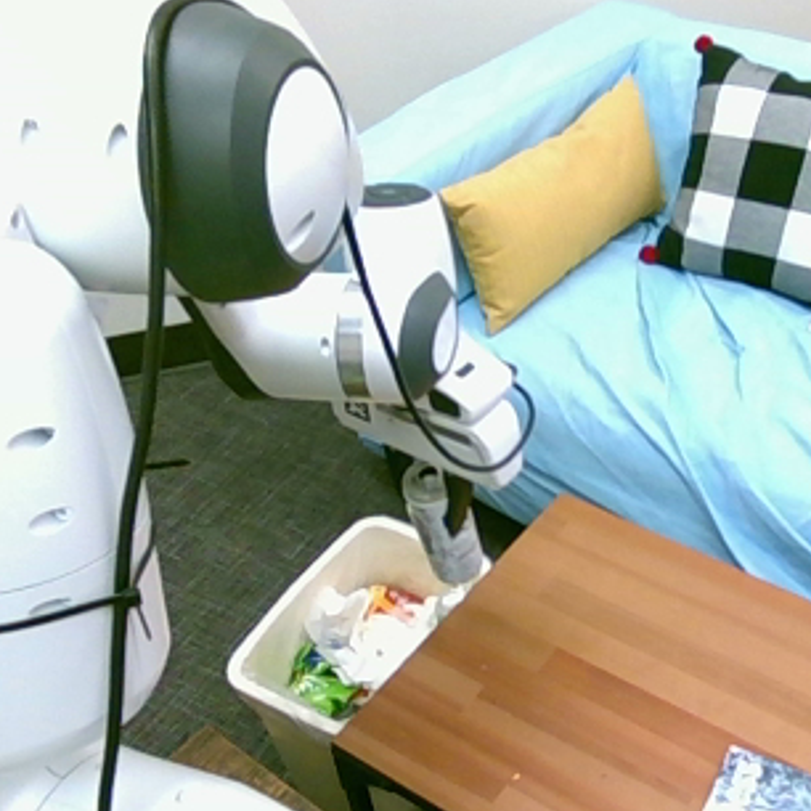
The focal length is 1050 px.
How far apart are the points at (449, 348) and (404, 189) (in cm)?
13.0
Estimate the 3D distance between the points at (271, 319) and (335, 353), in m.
0.053
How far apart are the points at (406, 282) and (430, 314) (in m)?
0.030
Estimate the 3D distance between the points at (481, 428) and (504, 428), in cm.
2.6
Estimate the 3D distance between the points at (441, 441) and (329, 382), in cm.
17.6
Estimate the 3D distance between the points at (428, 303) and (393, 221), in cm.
7.3
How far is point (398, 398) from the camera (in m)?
0.793
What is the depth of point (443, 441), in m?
0.940
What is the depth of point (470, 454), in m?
0.928
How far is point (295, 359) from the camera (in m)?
0.771
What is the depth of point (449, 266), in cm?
84.3
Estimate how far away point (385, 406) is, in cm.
96.5
